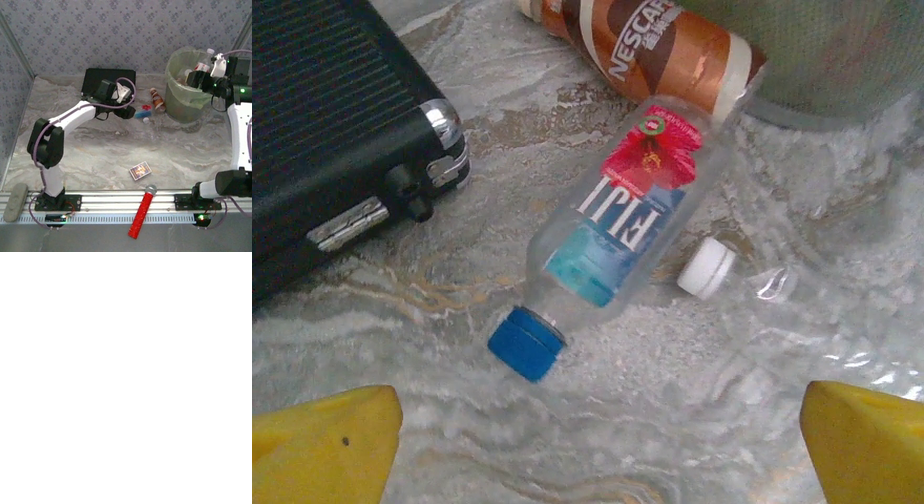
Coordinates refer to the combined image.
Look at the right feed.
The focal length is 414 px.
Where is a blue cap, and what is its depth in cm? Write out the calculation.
Position in the image: (527, 340)
Edges: (501, 324), (553, 363)
Span in pixels = √((553 − 501)² + (363 − 324)²) = 65 px
True span ≈ 2.9 cm
Distance = focal length × true span ÷ span in pixels = 414 × 2.9 ÷ 65 = 18.5 cm
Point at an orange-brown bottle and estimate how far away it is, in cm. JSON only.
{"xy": [661, 47], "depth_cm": 22.2}
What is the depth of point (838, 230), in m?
0.27
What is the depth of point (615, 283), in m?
0.19
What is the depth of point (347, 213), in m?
0.18
